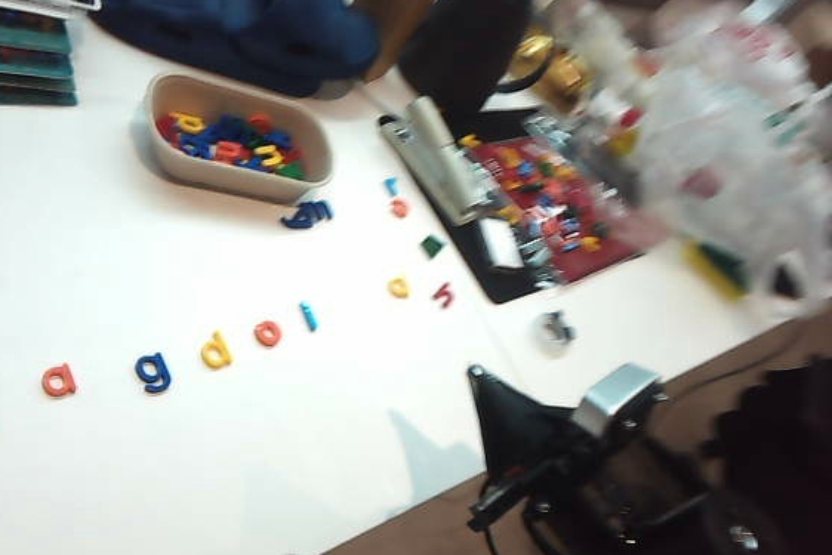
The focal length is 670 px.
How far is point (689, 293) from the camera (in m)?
1.003
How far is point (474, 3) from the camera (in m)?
0.846
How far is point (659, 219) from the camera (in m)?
1.050
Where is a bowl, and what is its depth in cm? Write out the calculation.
Position in the image: (208, 98)
Opposite edges: (148, 117), (332, 163)
Apparent size = √((332 − 148)² + (163 − 117)²) = 190 px
Actual size ≈ 18.5 cm
Depth = focal length × actual size ÷ apparent size = 670 × 18.5 ÷ 190 = 65.2 cm
